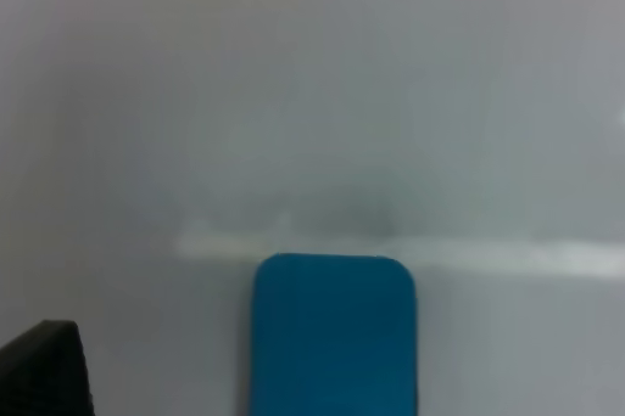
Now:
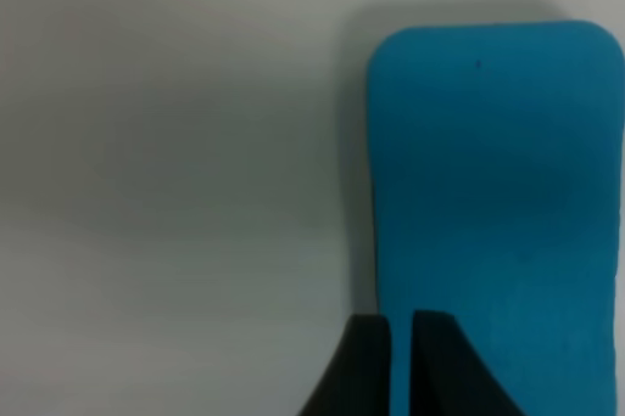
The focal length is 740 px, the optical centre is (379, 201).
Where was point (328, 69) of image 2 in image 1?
[215, 276]
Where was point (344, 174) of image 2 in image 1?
[216, 347]
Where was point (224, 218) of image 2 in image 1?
[127, 373]
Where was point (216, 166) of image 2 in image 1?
[129, 335]
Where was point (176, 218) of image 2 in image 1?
[93, 371]
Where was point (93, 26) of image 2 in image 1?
[67, 240]
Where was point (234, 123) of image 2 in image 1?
[147, 307]
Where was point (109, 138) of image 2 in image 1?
[60, 312]
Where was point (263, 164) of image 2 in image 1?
[162, 336]
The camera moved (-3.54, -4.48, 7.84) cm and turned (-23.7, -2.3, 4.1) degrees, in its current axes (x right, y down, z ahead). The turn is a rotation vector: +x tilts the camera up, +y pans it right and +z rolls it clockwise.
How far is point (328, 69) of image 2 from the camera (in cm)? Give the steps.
Same point in image 1: (215, 276)
Lens distortion: small
Corrected for the turn = (215, 276) rotated by (23.7, 2.3, -4.1) degrees = (235, -26)
Parallax in y = -26 − 69 = -95 px
Pixels from centre = -26 − 201 = -227 px
Depth = (focal length × move down − pixels from centre × move ahead) / parallax = (740 × (-4.48) − (-227) × 7.84) / (-95) = (-3315.2 − (-1779.68)) / (-95) = -1535.52 / (-95) = 16.2 cm
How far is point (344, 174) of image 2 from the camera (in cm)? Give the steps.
Same point in image 1: (216, 347)
Lens distortion: small
Corrected for the turn = (216, 347) rotated by (23.7, 2.3, -4.1) degrees = (247, 47)
Parallax in y = 47 − 174 = -127 px
Pixels from centre = 47 − 201 = -154 px
Depth = (focal length × move down − pixels from centre × move ahead) / parallax = (740 × (-4.48) − (-154) × 7.84) / (-127) = (-3315.2 − (-1207.36)) / (-127) = -2107.84 / (-127) = 16.6 cm
